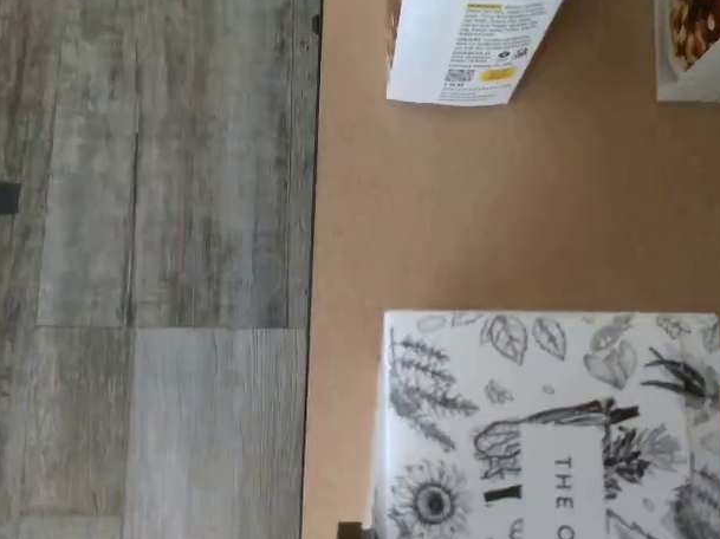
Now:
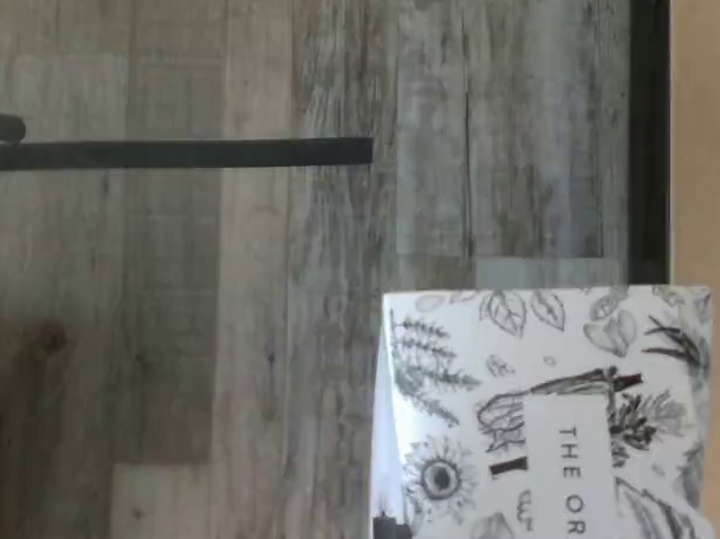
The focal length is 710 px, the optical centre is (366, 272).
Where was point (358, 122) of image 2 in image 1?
[5, 165]
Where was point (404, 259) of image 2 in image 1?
[47, 331]
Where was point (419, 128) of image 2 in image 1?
[76, 173]
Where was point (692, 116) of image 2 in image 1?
[339, 159]
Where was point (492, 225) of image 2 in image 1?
[158, 288]
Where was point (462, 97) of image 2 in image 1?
[131, 139]
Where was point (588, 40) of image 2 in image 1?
[279, 79]
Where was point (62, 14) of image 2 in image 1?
out of view
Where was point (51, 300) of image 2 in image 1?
out of view
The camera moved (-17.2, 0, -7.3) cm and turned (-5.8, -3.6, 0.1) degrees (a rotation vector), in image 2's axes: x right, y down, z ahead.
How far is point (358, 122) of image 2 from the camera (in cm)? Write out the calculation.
Same point in image 1: (5, 165)
Lens distortion: small
Corrected for the turn = (5, 165) rotated by (5.8, 3.6, -0.1) degrees = (53, 95)
Shift in x = 53 - 358 = -305 px
Pixels from centre = 53 - 366 = -313 px
Depth = (focal length * move right - pixels from centre * move ahead) / shift = (710 * (-17.2) - (-313) * (-7.3)) / (-305) = (-12212 - 2284.9) / (-305) = -14496.9 / (-305) = 47.5 cm
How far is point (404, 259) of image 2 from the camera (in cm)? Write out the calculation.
Same point in image 1: (47, 331)
Lens distortion: small
Corrected for the turn = (47, 331) rotated by (5.8, 3.6, -0.1) degrees = (100, 259)
Shift in x = 100 - 404 = -304 px
Pixels from centre = 100 - 366 = -266 px
Depth = (focal length * move right - pixels from centre * move ahead) / shift = (710 * (-17.2) - (-266) * (-7.3)) / (-304) = (-12212 - 1941.8) / (-304) = -14153.8 / (-304) = 46.6 cm
